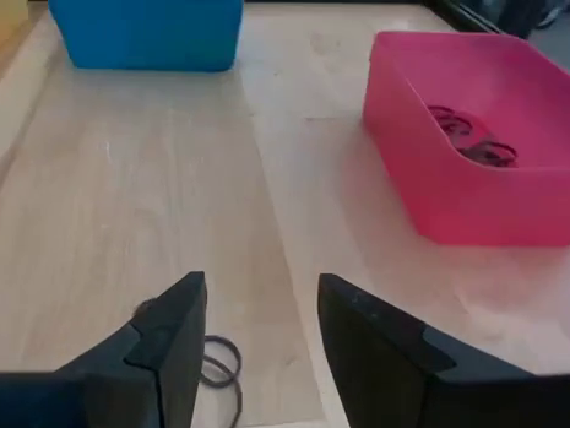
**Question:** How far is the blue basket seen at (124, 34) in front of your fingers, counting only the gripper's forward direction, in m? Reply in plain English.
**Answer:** Counting only the direction the gripper points, the blue basket seen at (124, 34) is ahead of the jaw tips by 0.320 m.

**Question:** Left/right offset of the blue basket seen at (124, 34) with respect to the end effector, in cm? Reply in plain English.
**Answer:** I need to move sideways to line up with the blue basket seen at (124, 34), and the move is 10.9 cm left.

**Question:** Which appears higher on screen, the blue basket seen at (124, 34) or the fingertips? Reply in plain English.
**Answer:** In the image, the blue basket seen at (124, 34) appears higher than the fingertips.

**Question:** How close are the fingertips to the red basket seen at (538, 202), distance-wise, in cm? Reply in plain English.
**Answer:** The gap from the gripper tips to the red basket seen at (538, 202) is around 20.2 cm.

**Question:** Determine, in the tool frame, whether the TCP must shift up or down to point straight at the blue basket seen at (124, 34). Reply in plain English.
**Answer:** In gripper coordinates, pointing straight at the blue basket seen at (124, 34) requires the gripper to move up.

